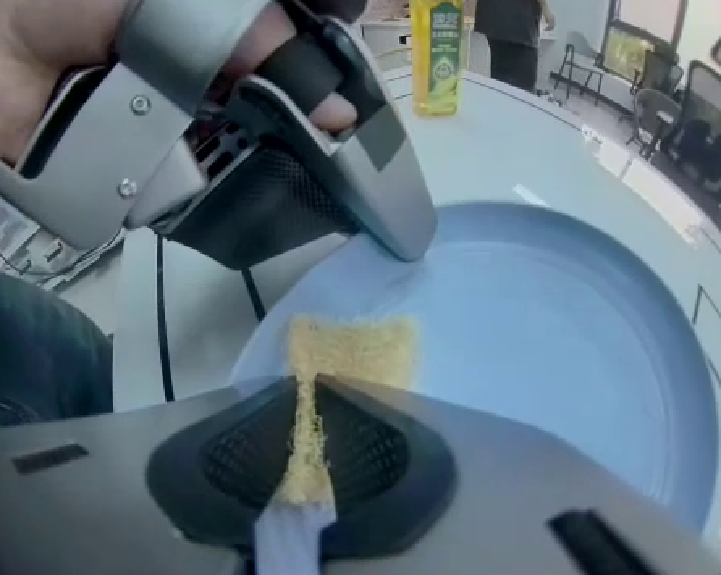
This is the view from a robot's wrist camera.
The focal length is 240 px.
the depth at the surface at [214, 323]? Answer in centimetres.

13.9

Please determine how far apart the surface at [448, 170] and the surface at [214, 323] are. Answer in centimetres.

22.6

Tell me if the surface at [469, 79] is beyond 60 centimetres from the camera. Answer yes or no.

No.

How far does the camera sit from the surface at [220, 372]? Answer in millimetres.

125

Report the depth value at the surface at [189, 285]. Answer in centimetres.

15.3

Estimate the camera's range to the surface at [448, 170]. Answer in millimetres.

204

